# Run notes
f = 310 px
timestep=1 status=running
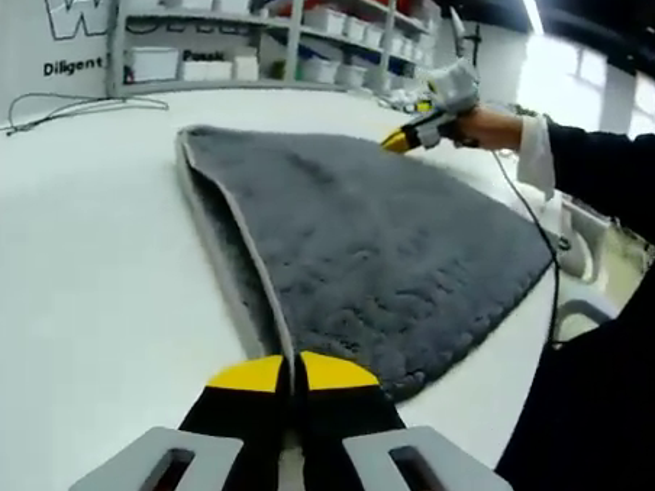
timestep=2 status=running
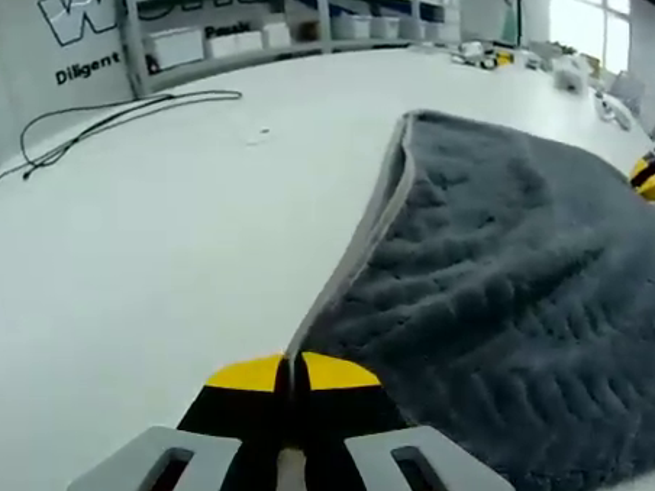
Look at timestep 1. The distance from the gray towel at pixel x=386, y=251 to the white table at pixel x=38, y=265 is 233 mm.
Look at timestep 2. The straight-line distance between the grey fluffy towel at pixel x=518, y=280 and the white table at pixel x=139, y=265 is 230 mm.
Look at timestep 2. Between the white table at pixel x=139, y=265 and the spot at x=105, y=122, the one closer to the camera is the white table at pixel x=139, y=265.
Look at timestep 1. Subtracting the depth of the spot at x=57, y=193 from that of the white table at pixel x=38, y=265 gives -80 mm.
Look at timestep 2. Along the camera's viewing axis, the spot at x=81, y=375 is 112 mm out.
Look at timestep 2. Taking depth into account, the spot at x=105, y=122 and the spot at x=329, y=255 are 649 mm apart.
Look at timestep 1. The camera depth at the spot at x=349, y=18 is 2863 mm.
